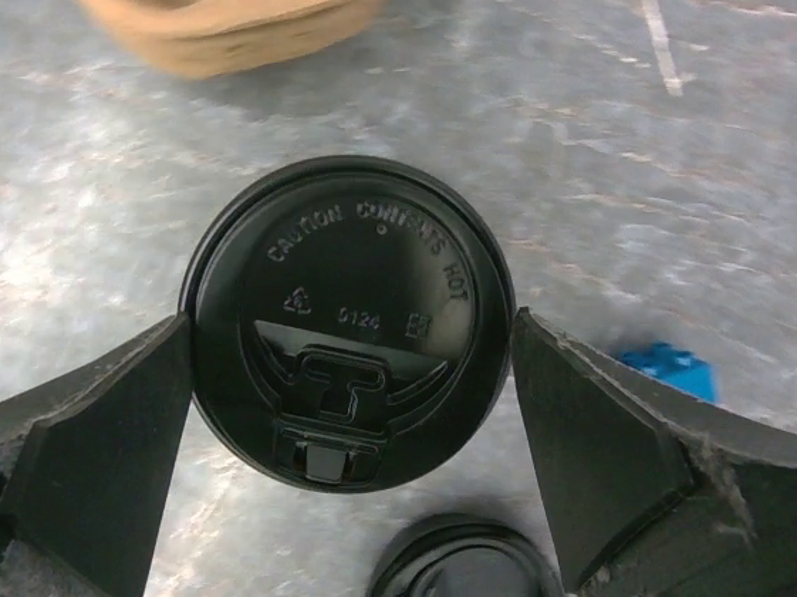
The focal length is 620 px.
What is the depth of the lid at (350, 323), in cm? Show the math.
Real size ≈ 8.4 cm
Edges: (326, 157), (374, 489)
Size in pixels = sqrt((374 - 326)^2 + (489 - 157)^2) = 335 px
Depth = focal length * real size / size in pixels = 620 * 8.4 / 335 = 15.5 cm
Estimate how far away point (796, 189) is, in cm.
28.9
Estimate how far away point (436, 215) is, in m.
0.15
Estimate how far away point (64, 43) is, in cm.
24.9
